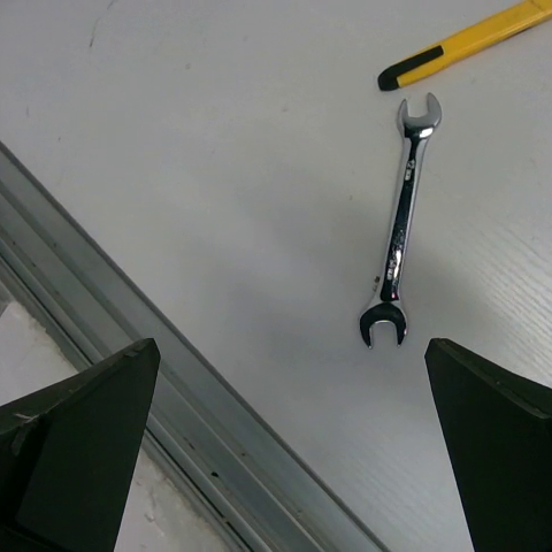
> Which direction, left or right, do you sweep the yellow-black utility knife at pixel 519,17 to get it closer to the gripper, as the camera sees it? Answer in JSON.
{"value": "left"}
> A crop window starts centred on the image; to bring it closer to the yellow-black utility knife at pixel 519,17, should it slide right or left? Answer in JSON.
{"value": "right"}
